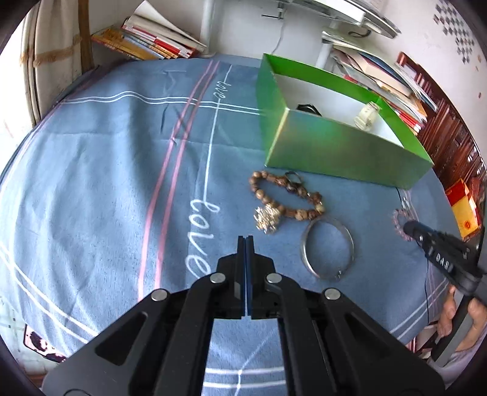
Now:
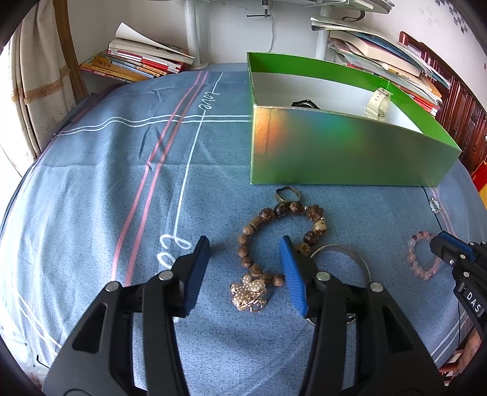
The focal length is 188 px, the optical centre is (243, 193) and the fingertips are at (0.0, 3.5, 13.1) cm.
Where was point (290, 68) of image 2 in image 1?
[298, 74]
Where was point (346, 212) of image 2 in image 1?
[336, 197]
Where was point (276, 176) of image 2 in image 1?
[285, 163]
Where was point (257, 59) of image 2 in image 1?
[272, 61]
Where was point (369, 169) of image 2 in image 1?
[355, 167]
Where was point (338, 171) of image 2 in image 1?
[332, 165]
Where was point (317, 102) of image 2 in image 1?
[318, 108]
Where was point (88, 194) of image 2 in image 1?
[107, 160]
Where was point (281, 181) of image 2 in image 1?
[288, 167]
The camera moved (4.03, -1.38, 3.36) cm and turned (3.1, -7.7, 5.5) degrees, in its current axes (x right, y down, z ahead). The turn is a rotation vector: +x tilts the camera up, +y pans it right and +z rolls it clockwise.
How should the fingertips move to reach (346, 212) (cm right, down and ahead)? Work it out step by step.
In image 1: (336, 197)
Lens distortion: large, but it has little effect on this depth
With the camera's turn undone = (336, 197) rotated by (-3.1, 7.7, -5.5) degrees = (370, 197)
Parallax in x = 370 − 346 = 24 px
Pixels from centre = 370 − 243 = 127 px
Depth = (focal length × move right − pixels from centre × move ahead) ÷ parallax = (188 × 4.03 − 127 × 3.36) ÷ 24 = (757.64 − 426.72) ÷ 24 = 330.92 ÷ 24 = 13.8 cm
Right of the camera ≈ 8.6 cm
Down from the camera ≈ 1.6 cm
Offset = (right, down, depth) − fingertips = (8.6, 1.6, 13.8) − (0.0, 3.5, 13.1) = (8.6, -1.9, 0.7) cm
Is that point where the fingertips would close? no
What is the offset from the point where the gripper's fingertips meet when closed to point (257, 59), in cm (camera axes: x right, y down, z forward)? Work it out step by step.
In image 1: (272, 61)
Lens distortion: large, but it has little effect on this depth
With the camera's turn undone = (272, 61) rotated by (-3.1, 7.7, -5.5) degrees = (285, 69)
Parallax in x = 285 − 257 = 28 px
Pixels from centre = 285 − 243 = 42 px
Depth = (focal length × move right − pixels from centre × move ahead) ÷ parallax = (188 × 4.03 − 42 × 3.36) ÷ 28 = (757.64 − 141.12) ÷ 28 = 616.52 ÷ 28 = 22.0 cm
Right of the camera ≈ 2.1 cm
Down from the camera ≈ -19.4 cm
Offset = (right, down, depth) − fingertips = (2.1, -19.4, 22.0) − (0.0, 3.5, 13.1) = (2.1, -22.9, 8.9) cm
Is that point where the fingertips would close? no
